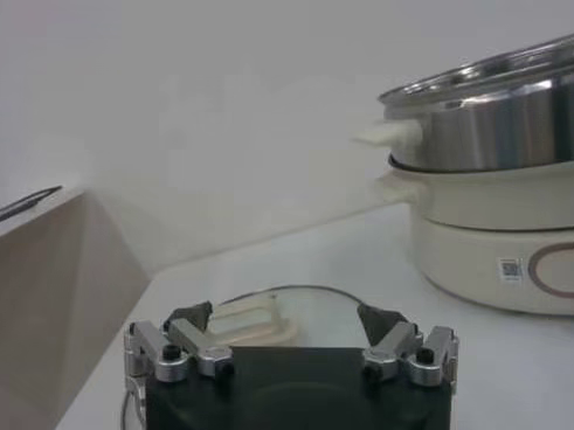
Prompt: What is the Euclidean distance between pixel (553, 51) and pixel (469, 297) (inches)? Leave out the unit.
Response: 12.5

Prompt: Check whether the distance from the camera to pixel (553, 51) is below 10 inches.
Response: Nope

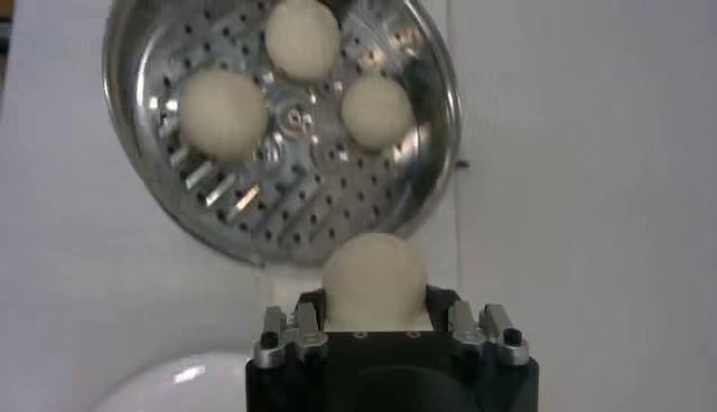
Prompt: What is the Euclidean distance between pixel (173, 174) and pixel (576, 188) (inches)? Leave out the unit.
Response: 26.9

Prompt: Check whether the distance from the camera to pixel (128, 354) is below 30 inches.
Response: Yep

